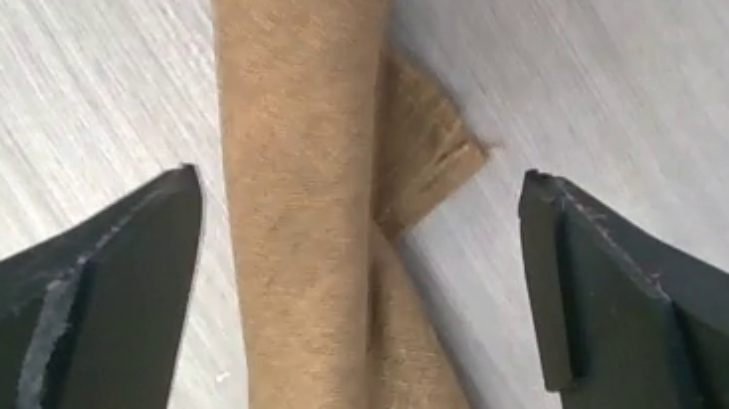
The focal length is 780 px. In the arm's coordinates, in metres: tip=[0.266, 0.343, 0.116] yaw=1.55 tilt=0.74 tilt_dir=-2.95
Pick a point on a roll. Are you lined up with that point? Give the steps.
Roll: at (304, 122)
Spot straight below the gripper: (425, 108)
Offset right in the picture ≈ -0.032 m
Offset up in the picture ≈ -0.002 m
Picture right, in the arm's axes = (cos(yaw), sin(yaw)) = (cos(1.55), sin(1.55)) = (0.021, 1.000)
Picture up, in the arm's axes = (-sin(yaw), cos(yaw)) = (-1.000, 0.021)
Move = offset right × picture right + offset up × picture up = -0.032 × (0.021, 1.000) + (-0.002) × (-1.000, 0.021) = (0.001, -0.032) m
New position = tip + move = (0.266, 0.343) + (0.001, -0.032) = (0.267, 0.311) m
Distance to move = √(0.001² + (-0.032)²) = 0.032 m
Lined up (within 0.02 m)? 0.032 ≥ 0.02, so no
